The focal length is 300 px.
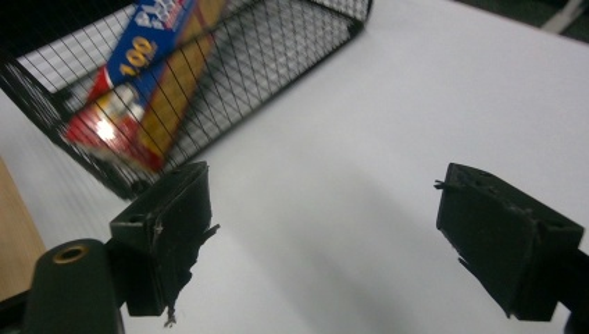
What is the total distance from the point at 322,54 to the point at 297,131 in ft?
0.36

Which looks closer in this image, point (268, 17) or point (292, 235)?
point (292, 235)

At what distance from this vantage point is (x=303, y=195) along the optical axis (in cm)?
24.8

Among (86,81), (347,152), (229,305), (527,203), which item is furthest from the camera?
(86,81)

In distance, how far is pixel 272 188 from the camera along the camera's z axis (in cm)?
25.5

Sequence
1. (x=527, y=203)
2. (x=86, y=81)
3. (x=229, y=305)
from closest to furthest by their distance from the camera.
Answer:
(x=527, y=203) < (x=229, y=305) < (x=86, y=81)

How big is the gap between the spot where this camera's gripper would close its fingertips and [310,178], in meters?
0.14

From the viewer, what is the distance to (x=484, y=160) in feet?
0.82

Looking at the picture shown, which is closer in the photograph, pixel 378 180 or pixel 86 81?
pixel 378 180

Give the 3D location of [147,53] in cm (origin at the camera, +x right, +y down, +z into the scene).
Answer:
(-11.7, -9.1, 24.2)

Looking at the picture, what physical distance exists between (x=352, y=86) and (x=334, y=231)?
159 mm

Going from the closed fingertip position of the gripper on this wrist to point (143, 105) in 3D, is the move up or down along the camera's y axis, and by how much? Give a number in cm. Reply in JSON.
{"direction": "up", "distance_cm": 5.4}

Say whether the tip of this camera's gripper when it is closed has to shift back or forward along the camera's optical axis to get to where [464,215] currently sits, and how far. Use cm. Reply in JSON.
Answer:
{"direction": "back", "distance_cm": 2.9}

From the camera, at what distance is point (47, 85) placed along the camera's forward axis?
35.4 cm

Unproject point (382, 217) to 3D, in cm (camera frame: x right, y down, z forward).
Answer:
(6.8, 3.9, 23.2)

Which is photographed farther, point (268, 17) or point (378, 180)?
point (268, 17)

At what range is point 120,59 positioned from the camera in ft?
0.79

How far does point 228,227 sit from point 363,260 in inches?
4.16

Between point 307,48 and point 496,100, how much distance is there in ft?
0.67

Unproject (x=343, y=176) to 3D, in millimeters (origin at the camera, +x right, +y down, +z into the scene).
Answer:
(42, 8, 256)

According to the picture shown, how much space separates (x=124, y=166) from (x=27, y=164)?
0.14 m

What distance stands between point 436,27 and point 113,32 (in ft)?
1.30

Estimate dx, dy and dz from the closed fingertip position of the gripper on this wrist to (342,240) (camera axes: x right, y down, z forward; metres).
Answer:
(0.027, 0.048, 0.113)

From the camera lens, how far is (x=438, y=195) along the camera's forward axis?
23.8 cm

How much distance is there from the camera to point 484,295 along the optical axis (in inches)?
7.72

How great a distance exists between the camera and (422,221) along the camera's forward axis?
22.7 centimetres

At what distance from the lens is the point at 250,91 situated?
1.052ft
